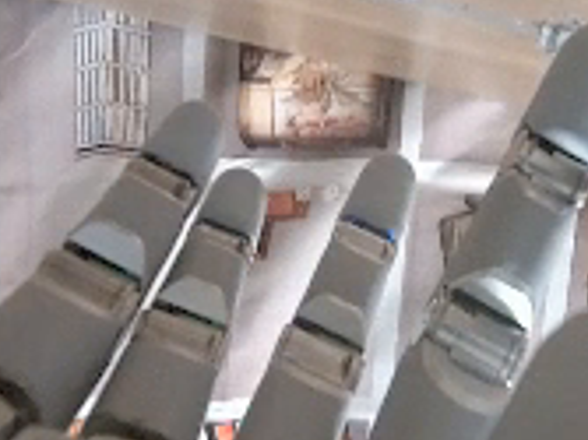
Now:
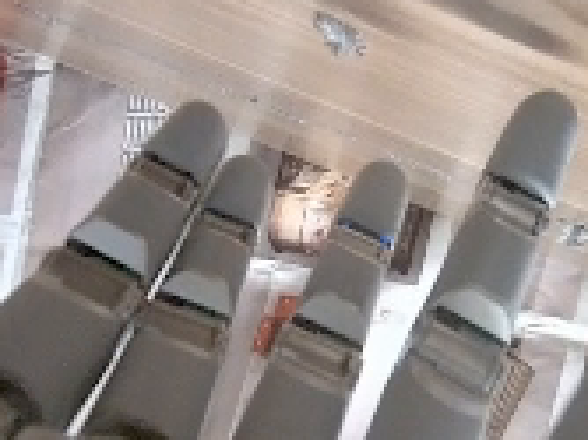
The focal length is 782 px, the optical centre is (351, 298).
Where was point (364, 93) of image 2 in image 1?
out of view
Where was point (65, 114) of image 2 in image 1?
[10, 39]
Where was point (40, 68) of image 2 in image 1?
out of view
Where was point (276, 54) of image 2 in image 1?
out of view
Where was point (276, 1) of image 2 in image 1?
out of view
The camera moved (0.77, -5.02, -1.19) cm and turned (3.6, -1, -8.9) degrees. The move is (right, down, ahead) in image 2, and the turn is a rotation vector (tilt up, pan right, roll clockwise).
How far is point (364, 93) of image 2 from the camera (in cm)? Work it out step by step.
Match in image 1: out of view, so can't triangulate
Depth by eye ≈ 28.6 cm
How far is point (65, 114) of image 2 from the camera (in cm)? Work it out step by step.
Match in image 1: (10, 39)
Lens distortion: small, but non-square pixels can throw off triangulation
Depth by eye ≈ 68.5 cm
